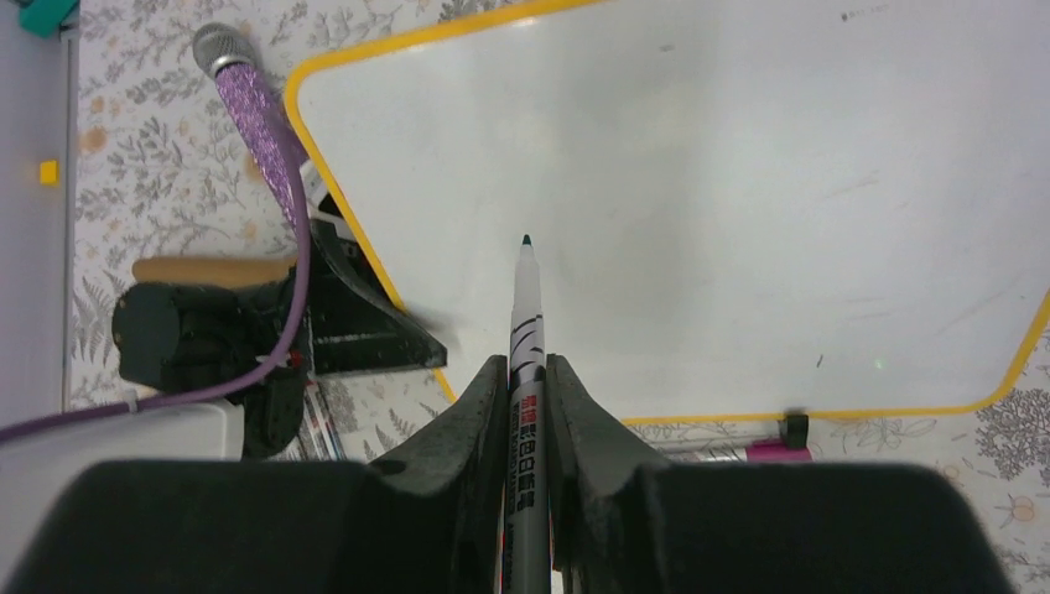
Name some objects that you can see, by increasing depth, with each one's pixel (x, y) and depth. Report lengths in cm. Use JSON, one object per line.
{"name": "white board with yellow edge", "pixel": [728, 208], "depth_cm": 25.3}
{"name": "purple microphone", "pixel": [222, 52], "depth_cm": 48.0}
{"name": "yellow plastic block", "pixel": [48, 170], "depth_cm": 62.0}

